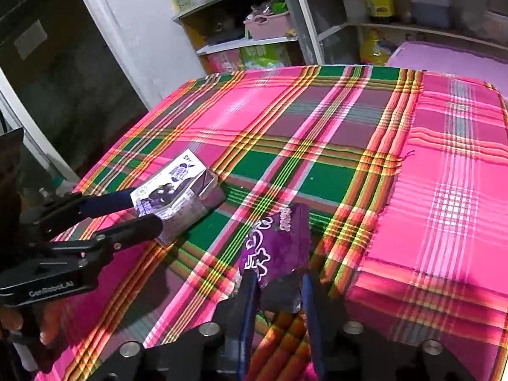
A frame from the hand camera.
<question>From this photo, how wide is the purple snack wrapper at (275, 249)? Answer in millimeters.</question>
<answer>I'd say 30 mm.</answer>
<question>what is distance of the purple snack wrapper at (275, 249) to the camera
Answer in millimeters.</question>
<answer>I'd estimate 108 mm.</answer>
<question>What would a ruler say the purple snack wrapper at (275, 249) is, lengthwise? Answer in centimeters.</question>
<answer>close to 4.7 cm</answer>
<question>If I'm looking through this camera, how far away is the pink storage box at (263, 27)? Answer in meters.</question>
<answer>I'd say 0.835 m.</answer>
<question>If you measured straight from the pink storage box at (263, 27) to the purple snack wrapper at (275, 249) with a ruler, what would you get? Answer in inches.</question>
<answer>Around 40.8 in, point to point.</answer>
